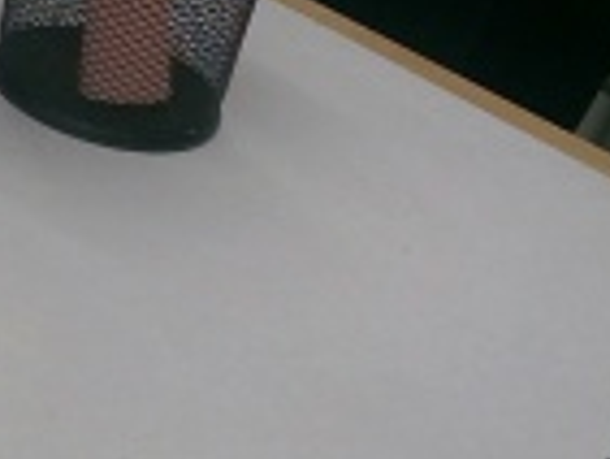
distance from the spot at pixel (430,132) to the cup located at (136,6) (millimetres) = 164
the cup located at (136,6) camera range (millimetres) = 284
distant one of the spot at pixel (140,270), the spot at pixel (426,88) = spot at pixel (426,88)
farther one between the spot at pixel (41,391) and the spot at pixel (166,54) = spot at pixel (166,54)
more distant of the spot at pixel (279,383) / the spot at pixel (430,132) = spot at pixel (430,132)
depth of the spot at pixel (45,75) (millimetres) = 295
